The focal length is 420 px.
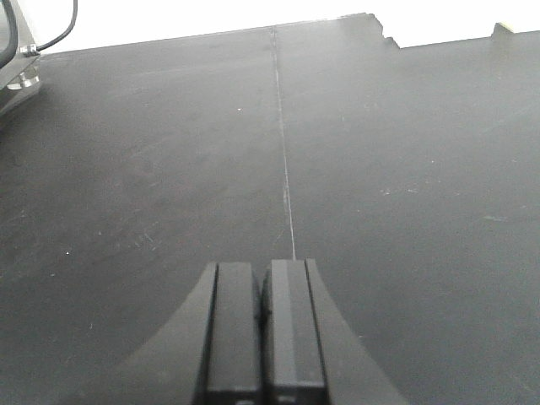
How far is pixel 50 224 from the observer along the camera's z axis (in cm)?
36.6

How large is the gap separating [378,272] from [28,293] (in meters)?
0.248

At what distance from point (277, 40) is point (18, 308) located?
1.807 feet

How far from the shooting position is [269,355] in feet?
0.264

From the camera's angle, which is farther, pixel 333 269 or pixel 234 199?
pixel 234 199

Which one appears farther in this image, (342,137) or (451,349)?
(342,137)

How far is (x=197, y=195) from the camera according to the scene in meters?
0.371

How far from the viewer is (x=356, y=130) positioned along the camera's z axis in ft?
1.389

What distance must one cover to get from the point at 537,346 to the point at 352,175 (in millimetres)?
183

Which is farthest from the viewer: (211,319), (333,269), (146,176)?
(146,176)

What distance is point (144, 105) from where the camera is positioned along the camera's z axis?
21.61 inches

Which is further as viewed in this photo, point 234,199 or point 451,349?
point 234,199

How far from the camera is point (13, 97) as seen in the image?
61.8 cm

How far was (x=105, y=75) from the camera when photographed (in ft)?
2.161

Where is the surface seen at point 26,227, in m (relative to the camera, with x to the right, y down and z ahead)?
(-0.207, 0.037, 0.367)

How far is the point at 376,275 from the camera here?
0.900 ft

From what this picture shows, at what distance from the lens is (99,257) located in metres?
0.323

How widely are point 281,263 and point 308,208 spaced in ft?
0.747

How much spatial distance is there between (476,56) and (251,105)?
11.53 inches

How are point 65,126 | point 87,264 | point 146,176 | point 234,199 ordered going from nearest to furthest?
point 87,264 < point 234,199 < point 146,176 < point 65,126

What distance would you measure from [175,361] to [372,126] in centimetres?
38.6

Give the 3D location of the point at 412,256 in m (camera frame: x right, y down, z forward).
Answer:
(0.102, 0.048, 0.284)

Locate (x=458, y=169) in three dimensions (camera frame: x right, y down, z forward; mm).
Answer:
(166, -13, 353)
